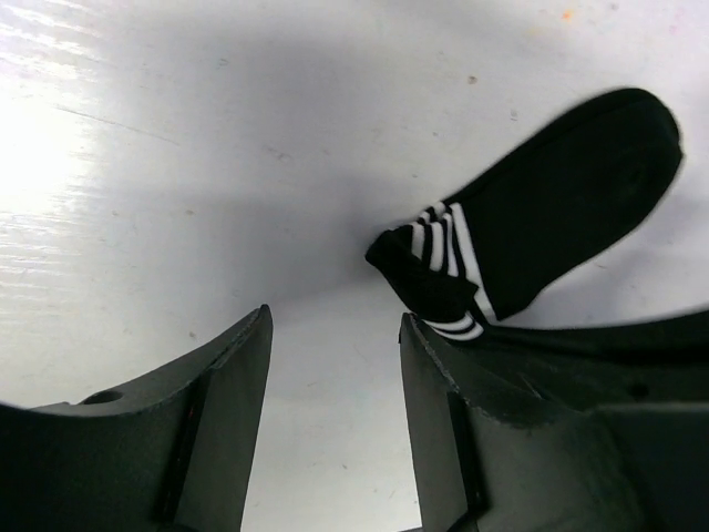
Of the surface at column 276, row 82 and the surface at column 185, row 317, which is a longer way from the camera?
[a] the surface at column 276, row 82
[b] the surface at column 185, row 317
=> [b]
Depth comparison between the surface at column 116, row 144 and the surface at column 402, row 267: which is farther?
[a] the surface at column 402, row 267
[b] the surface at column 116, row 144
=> [a]
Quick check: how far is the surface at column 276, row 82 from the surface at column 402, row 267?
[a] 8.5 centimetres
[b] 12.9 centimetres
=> [a]
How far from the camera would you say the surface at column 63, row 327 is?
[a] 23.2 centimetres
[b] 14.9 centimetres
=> [b]
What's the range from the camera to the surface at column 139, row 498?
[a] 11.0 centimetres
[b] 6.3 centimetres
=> [b]
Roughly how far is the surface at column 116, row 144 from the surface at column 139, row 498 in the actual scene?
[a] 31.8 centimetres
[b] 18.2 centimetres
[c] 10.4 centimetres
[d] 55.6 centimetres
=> [c]
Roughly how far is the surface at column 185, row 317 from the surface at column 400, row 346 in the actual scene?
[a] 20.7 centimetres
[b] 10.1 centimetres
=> [b]
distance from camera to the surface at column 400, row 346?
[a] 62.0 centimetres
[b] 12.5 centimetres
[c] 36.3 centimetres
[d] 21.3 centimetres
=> [d]
